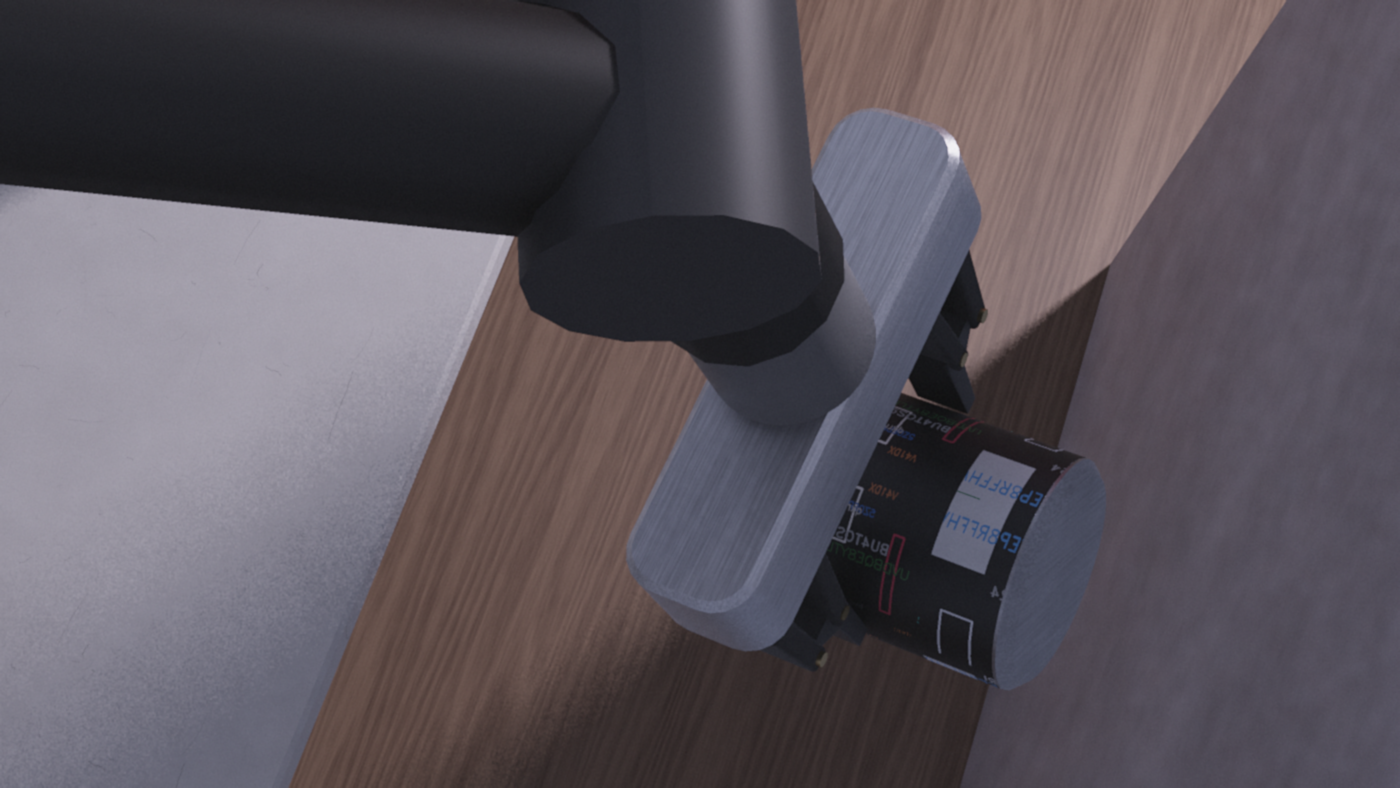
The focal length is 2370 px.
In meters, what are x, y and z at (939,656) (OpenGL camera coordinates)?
(0.072, -0.078, -0.709)

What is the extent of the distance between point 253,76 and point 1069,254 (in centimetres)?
126.5

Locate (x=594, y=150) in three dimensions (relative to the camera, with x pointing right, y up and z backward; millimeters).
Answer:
(-21, 50, -483)

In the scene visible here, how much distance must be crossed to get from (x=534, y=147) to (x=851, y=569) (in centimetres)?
25.9

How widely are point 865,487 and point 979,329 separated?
95.2 centimetres

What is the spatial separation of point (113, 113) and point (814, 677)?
1.123 m

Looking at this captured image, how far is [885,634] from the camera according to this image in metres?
0.716

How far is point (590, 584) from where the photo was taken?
1.534 metres

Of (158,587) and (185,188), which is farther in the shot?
(158,587)

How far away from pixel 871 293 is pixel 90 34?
0.240 meters

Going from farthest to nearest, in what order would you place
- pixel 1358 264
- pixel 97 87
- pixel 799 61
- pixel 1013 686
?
pixel 1358 264 → pixel 1013 686 → pixel 799 61 → pixel 97 87

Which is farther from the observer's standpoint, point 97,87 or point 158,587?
point 158,587

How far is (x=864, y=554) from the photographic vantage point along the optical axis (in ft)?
2.301

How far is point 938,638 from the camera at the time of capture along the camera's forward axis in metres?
0.701

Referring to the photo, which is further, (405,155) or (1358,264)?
(1358,264)

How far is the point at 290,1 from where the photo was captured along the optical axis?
1.518 ft

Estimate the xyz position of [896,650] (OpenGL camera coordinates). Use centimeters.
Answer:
(12.8, -16.7, -154.4)

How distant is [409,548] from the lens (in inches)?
60.15

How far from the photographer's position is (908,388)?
1.617 metres

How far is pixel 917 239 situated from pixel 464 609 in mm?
936

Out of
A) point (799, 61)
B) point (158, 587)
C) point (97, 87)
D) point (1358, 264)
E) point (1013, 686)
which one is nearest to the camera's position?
point (97, 87)

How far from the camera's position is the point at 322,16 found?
46.4 centimetres

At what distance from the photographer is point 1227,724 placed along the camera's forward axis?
0.923 meters
